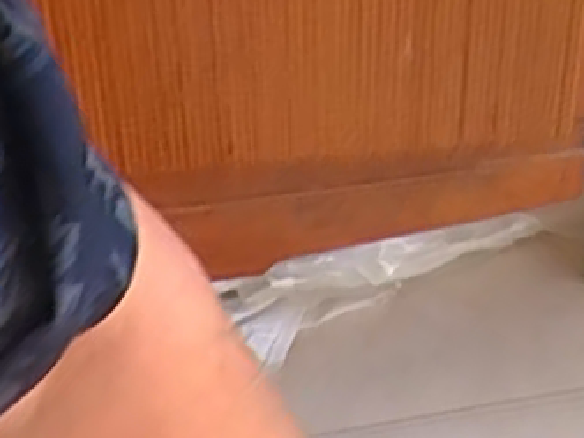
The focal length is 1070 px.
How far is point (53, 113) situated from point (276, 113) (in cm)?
24.5

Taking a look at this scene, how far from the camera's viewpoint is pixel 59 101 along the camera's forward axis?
259mm

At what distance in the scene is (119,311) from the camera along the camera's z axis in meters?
0.313

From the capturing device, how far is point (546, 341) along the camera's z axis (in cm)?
87.0

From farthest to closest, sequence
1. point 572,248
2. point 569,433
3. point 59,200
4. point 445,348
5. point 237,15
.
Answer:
1. point 572,248
2. point 445,348
3. point 569,433
4. point 237,15
5. point 59,200

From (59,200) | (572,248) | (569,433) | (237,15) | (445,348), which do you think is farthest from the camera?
(572,248)

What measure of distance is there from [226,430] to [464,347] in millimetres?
539

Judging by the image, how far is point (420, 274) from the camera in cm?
92.7

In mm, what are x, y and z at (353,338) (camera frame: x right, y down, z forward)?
(50, 96, 858)

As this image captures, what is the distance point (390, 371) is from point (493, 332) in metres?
0.109

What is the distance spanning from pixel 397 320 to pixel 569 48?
37.5 centimetres

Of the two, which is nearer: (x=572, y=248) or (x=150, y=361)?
(x=150, y=361)

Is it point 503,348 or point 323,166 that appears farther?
point 503,348

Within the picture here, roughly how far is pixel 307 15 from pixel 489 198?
0.157 m

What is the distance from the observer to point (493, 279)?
37.31 inches

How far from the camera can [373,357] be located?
0.837 metres

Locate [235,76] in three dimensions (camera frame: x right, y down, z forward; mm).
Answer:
(-25, -64, 488)

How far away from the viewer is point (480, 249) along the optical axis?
0.952 m

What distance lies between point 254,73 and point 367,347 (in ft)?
1.331

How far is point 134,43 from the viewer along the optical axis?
0.473 meters

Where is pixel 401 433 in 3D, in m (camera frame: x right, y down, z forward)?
(0.079, 0.155, 0.760)

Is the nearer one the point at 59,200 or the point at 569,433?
the point at 59,200

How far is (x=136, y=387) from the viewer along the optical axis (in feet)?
1.051
